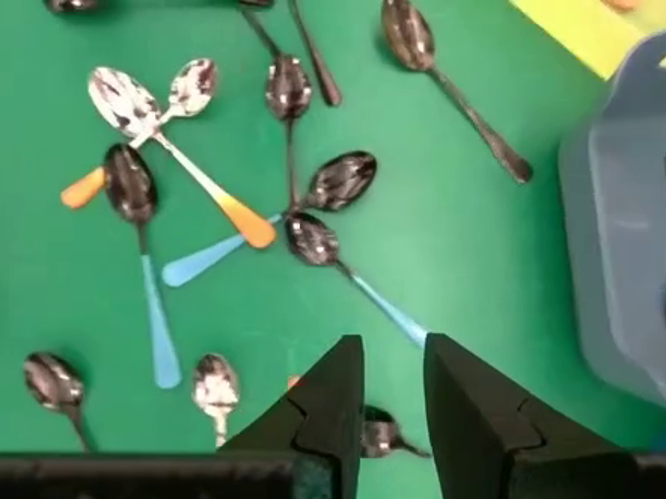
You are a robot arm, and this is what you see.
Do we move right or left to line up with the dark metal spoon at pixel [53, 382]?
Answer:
left
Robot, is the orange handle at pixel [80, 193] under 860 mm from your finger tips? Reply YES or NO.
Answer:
YES
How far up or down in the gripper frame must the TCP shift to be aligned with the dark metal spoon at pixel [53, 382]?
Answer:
down 154 mm
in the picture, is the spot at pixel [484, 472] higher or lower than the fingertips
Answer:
lower
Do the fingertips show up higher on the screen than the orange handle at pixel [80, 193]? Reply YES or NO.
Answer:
NO
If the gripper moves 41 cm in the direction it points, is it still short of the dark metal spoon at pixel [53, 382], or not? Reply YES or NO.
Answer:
NO
